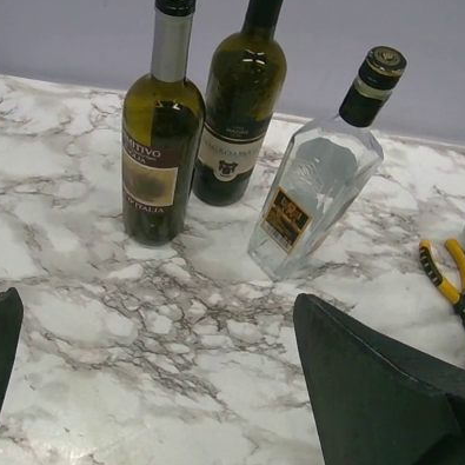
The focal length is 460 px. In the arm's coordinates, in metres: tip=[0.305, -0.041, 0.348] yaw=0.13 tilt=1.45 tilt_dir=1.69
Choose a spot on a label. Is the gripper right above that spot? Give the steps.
Label: at (285, 223)
Spot straight below the gripper: (129, 460)
Error right in the picture ~ 0.140 m
Error up in the picture ~ 0.205 m
Picture right, in the arm's axes = (cos(yaw), sin(yaw)) = (cos(0.13), sin(0.13)) = (0.992, 0.130)
Picture up, in the arm's axes = (-sin(yaw), cos(yaw)) = (-0.130, 0.992)
Move = error right * picture right + error up * picture up = 0.140 * (0.992, 0.130) + 0.205 * (-0.130, 0.992) = (0.112, 0.222) m
New position = tip + move = (0.305, -0.041) + (0.112, 0.222) = (0.417, 0.181) m
Distance to move = sqrt(0.112**2 + 0.222**2) = 0.249 m
Lined up (within 0.02 m)? 0.249 >= 0.02, so no
